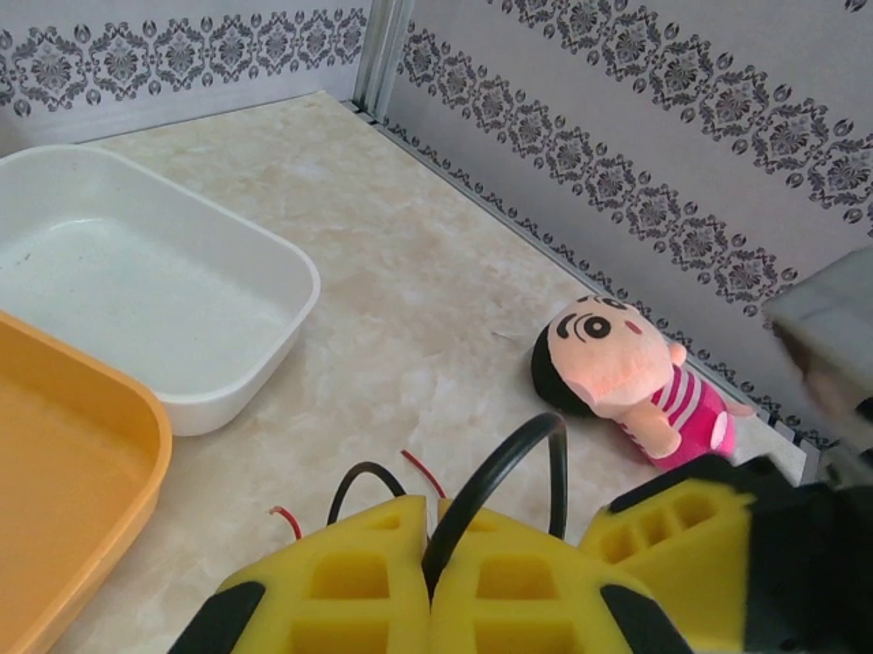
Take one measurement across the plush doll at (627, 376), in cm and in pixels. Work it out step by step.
True span ≈ 17.5 cm
Edge pixels: (545, 328), (735, 439)
Span in the image = √((735 - 545)² + (439 - 328)²) = 220 px
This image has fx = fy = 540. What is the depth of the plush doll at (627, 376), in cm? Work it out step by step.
Depth = focal length · true span / span in the image = 540 · 17.5 / 220 = 43.0 cm
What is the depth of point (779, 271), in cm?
55.1
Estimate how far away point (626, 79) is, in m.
0.560
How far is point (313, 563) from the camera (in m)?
0.070
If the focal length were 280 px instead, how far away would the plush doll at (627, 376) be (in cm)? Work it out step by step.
Depth = focal length · true span / span in the image = 280 · 17.5 / 220 = 22.3 cm
